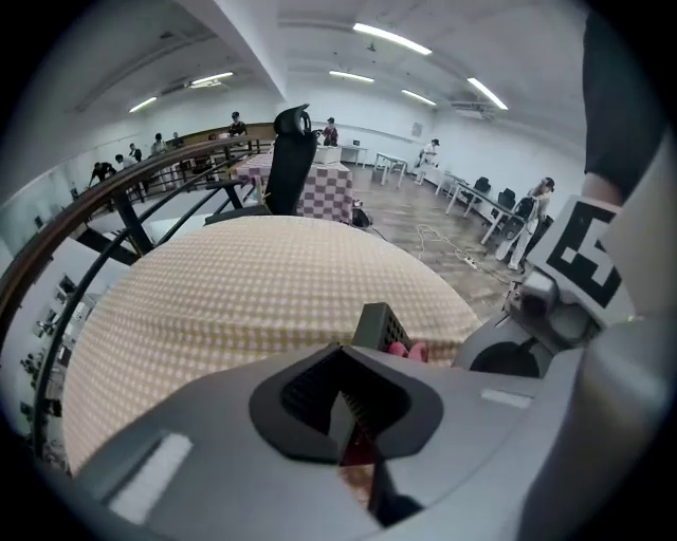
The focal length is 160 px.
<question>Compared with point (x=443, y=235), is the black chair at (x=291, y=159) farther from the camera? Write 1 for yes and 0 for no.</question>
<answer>0</answer>
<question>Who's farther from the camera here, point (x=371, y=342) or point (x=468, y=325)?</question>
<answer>point (x=468, y=325)</answer>
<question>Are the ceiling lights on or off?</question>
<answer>On</answer>
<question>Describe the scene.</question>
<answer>A fisheye view looks past a grey gripper at a table covered with a yellow and white checkered cloth. Behind it is a large white-walled room with a black chair, another checkered table, desks and several people. A dark railing curves along the left, and a black-and-white square marker is on the right.</answer>
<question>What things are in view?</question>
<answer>A table with a checkered cloth, a grey gripper, a black-and-white marker, a railing, chairs, desks, ceiling lights and several people.</answer>
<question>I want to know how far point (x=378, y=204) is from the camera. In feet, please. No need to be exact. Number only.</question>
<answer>11</answer>
